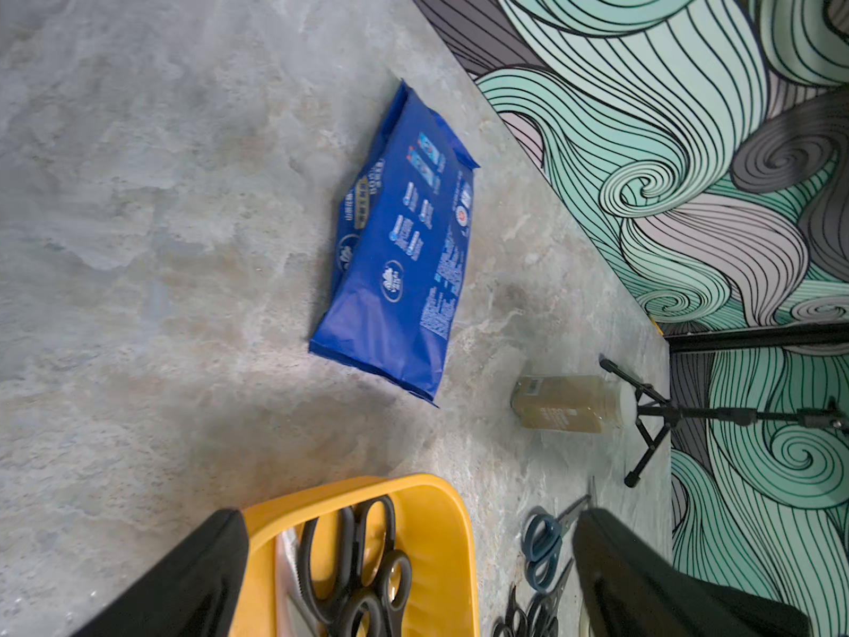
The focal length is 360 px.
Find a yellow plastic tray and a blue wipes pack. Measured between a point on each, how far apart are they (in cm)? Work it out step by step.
Yellow plastic tray: at (433, 521), depth ≈ 23.8 cm
Blue wipes pack: at (404, 208), depth ≈ 25.6 cm
Gap in the image plane ≈ 20.1 cm
Depth gap = 25.6 − 23.8 = 1.8 cm
Total distance = √(gap in the image plane² + depth gap²) = √(20.1² + 1.8²) = 20.2 cm
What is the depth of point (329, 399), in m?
0.245
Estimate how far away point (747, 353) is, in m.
0.758
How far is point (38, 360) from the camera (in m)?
0.156
